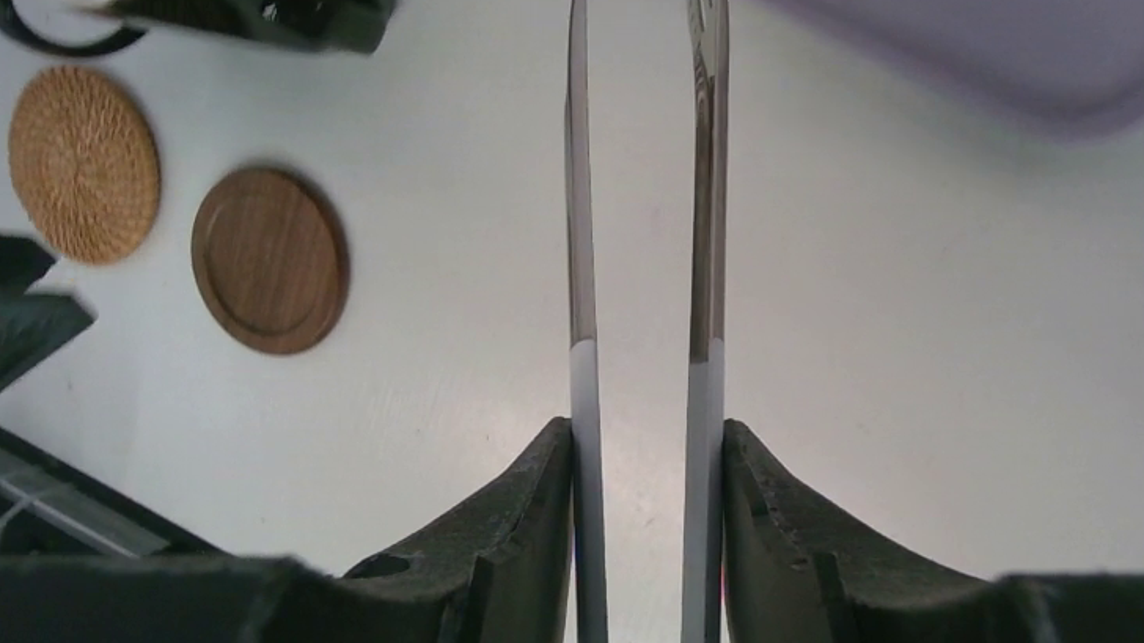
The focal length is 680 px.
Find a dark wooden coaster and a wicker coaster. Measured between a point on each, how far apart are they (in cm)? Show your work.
Dark wooden coaster: pixel (271, 250), depth ~ 32.1 cm
Wicker coaster: pixel (85, 173), depth ~ 34.5 cm
Difference across the image ~ 11.8 cm
Depth difference = 34.5 - 32.1 = 2.4 cm
Total distance = sqrt(difference across the image**2 + depth difference**2) = sqrt(11.8**2 + 2.4**2) = 12.0 cm
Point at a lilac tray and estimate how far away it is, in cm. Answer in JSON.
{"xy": [1070, 51], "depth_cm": 21.9}
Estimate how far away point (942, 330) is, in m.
0.25
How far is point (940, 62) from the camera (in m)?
0.23
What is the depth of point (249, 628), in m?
0.03
